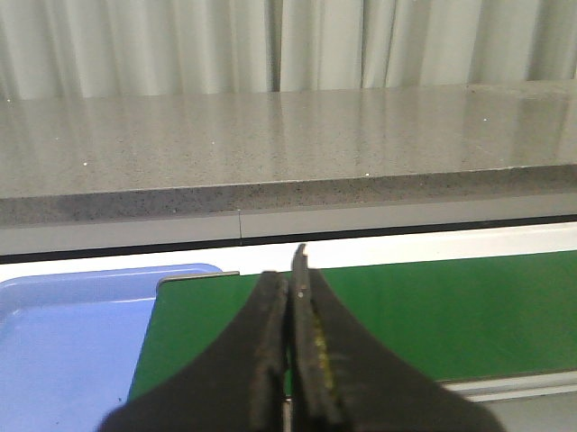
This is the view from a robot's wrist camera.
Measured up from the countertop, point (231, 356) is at 16.7cm.
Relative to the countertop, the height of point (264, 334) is 16.4cm.
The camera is 22.2cm above the countertop.
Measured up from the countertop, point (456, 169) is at 0.0cm.
